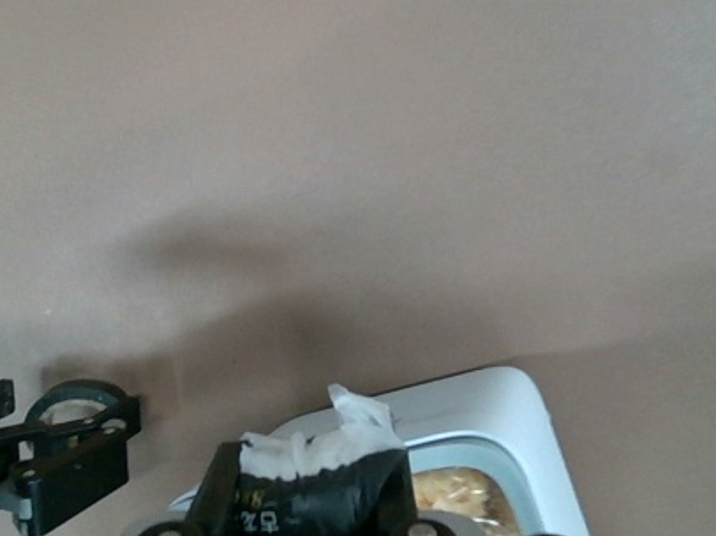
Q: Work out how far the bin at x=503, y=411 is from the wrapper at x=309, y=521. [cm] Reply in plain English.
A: Taking depth into account, the bin at x=503, y=411 and the wrapper at x=309, y=521 are 13.8 centimetres apart.
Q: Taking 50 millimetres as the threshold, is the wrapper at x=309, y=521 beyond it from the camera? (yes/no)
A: Yes.
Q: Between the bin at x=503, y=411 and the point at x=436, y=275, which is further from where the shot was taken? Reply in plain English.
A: Of the point at x=436, y=275 and the bin at x=503, y=411, the more remote from the camera is the point at x=436, y=275.
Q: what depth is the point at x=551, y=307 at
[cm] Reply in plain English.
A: Along the camera's viewing axis, the point at x=551, y=307 is 32.2 centimetres out.
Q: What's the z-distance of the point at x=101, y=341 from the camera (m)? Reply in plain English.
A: The depth of the point at x=101, y=341 is 0.401 metres.
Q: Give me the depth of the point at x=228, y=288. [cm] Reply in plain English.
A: Seen from the camera, the point at x=228, y=288 lies at a depth of 37.2 centimetres.
